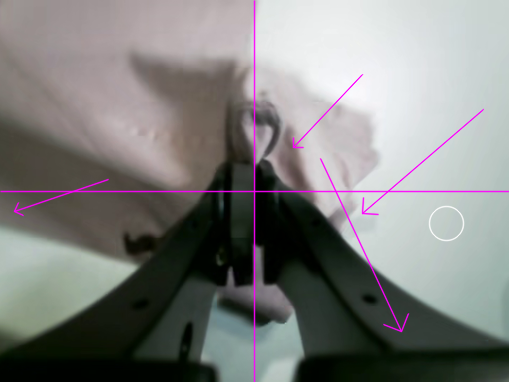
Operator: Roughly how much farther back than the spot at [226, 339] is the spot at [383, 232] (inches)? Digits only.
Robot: 1.8
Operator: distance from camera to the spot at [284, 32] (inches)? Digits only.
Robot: 8.7
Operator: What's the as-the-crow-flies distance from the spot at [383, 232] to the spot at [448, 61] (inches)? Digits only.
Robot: 6.9
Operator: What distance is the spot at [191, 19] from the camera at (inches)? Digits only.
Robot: 7.9
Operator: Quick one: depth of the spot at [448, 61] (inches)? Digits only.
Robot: 10.8
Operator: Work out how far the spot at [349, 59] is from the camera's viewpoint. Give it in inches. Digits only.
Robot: 9.5
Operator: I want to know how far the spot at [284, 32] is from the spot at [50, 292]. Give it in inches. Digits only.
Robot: 9.4
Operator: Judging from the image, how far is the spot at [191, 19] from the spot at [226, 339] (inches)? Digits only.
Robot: 8.9
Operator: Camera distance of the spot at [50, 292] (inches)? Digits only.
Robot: 6.8
